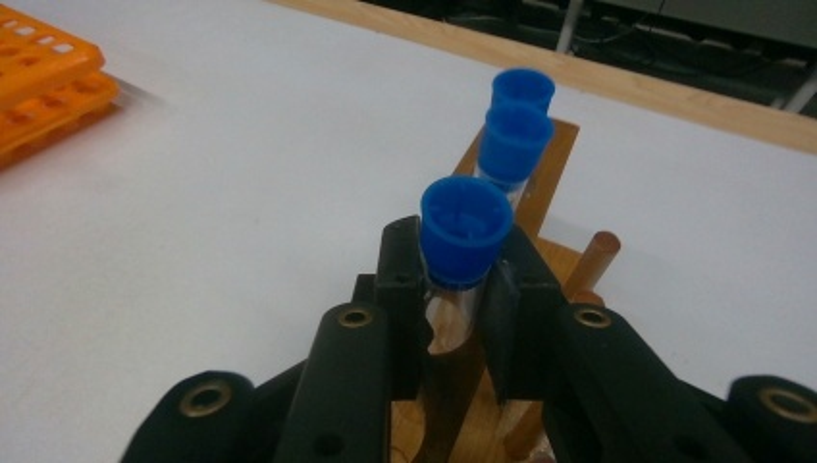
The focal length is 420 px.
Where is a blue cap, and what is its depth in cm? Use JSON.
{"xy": [467, 222], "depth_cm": 8.0}
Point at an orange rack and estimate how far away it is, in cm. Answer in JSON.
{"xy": [58, 93], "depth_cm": 27.8}
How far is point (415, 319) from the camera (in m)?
0.076
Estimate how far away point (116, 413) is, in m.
0.172
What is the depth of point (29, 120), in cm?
26.6
